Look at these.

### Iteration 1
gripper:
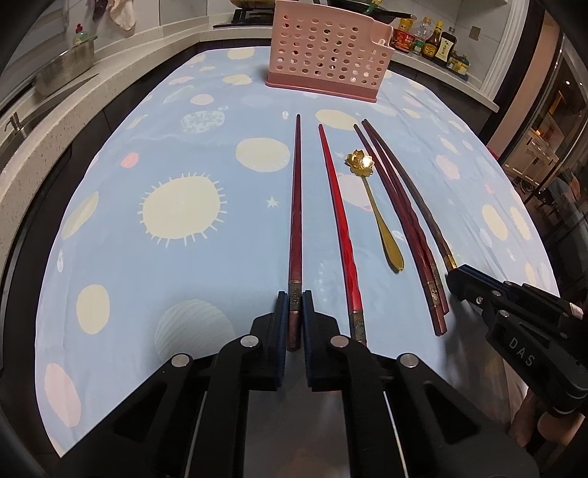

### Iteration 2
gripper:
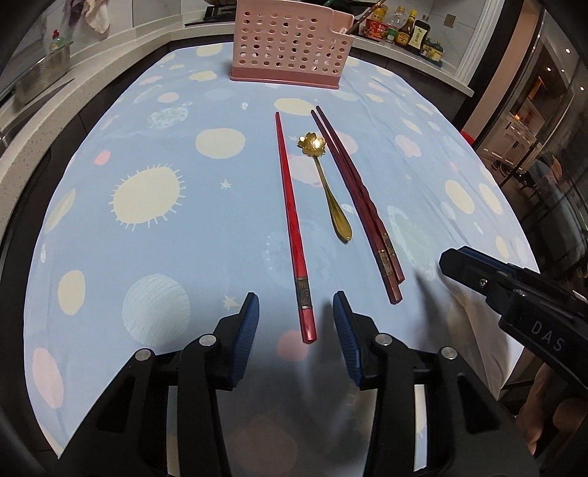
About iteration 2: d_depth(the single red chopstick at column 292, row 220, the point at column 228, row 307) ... 35 mm
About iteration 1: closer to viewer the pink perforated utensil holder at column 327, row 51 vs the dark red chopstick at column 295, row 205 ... the dark red chopstick

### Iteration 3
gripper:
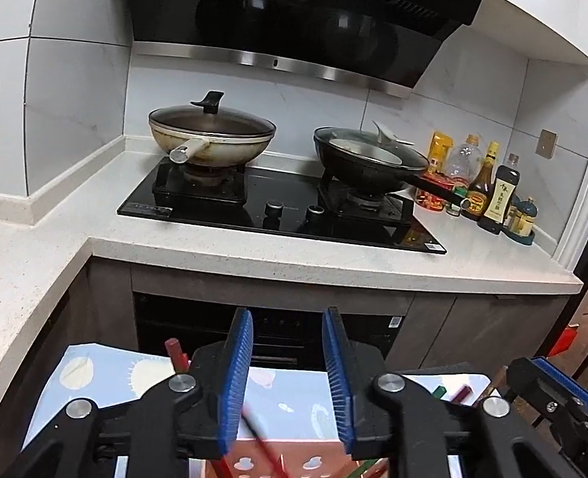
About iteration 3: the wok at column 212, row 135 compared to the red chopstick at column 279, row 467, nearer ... the red chopstick
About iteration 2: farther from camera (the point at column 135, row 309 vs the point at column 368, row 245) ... the point at column 368, row 245
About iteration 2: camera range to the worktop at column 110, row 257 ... 122 mm
